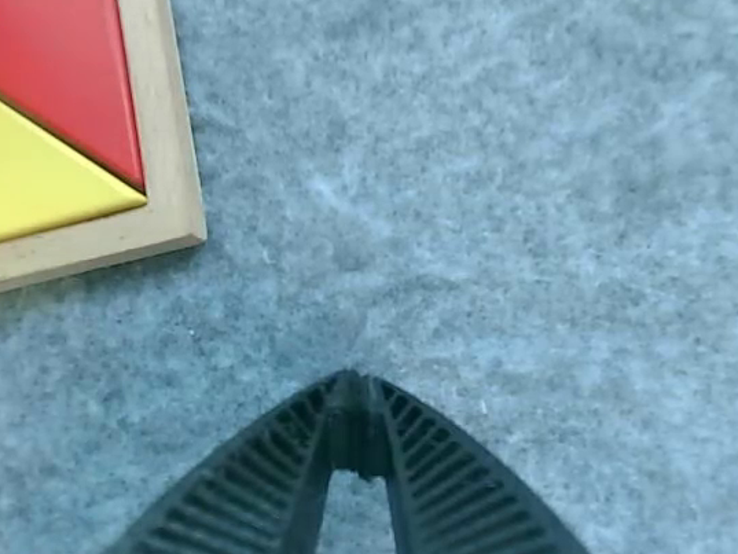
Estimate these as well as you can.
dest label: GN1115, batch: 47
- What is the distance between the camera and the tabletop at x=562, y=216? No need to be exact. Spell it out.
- one hundred thirty-three millimetres
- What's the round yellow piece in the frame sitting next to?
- The yellow piece isn't round, it has a pointed, triangular corner, and it sits next to a red piece.
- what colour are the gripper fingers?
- They're black or very dark.
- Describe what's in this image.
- A dark ribbed gripper is over a mottled blue-grey felt-like surface, with the corner of a wooden frame holding red and yellow pieces at the upper left.
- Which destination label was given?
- GN1115
